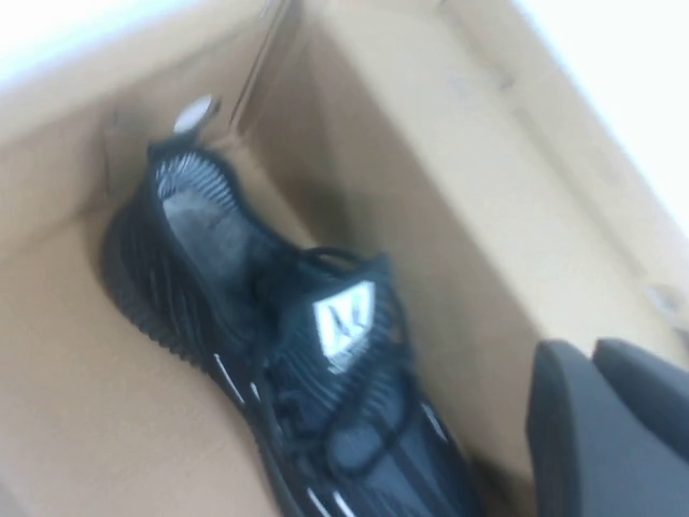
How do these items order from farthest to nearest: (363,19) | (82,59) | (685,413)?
(363,19), (82,59), (685,413)

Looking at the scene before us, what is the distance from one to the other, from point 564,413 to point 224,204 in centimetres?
23.3

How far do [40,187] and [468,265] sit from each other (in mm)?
187

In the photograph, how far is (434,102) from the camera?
0.328 metres

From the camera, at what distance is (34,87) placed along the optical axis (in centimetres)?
22.7

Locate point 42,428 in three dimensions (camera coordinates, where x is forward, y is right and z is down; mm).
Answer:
(311, -139, 77)

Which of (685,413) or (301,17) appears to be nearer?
(685,413)

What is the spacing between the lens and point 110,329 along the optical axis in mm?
338

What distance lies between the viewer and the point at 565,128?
416 millimetres

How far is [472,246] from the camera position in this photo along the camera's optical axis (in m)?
0.287

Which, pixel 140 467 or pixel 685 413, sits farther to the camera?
pixel 140 467

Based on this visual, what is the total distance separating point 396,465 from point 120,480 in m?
0.135

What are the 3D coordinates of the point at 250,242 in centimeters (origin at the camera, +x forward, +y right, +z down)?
(29.4, -3.9, -1.0)

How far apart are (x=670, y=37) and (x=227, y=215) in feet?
0.960

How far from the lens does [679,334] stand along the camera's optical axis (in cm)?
41.7

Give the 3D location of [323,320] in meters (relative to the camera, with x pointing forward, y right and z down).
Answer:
(0.263, -0.005, 0.022)

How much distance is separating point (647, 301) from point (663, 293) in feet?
0.035

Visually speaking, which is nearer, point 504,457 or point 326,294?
point 326,294

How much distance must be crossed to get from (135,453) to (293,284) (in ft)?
0.417

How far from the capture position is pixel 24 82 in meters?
0.226

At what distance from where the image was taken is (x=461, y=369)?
0.330 m

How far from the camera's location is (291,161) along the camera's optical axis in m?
0.350

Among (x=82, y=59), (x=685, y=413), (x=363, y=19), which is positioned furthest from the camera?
(x=363, y=19)
